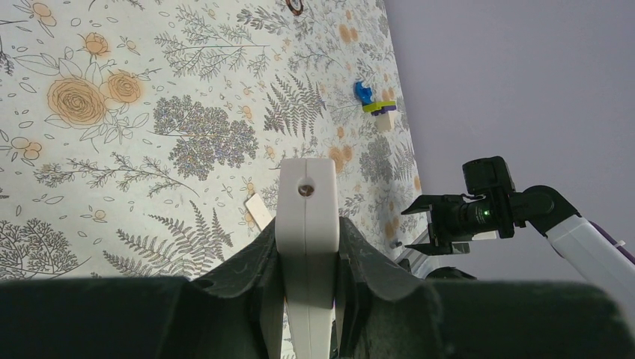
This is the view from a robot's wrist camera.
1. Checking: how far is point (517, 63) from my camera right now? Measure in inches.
27.5 in.
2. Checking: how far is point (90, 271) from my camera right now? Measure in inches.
9.9 in.
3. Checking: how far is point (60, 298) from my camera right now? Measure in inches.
1.3 in.
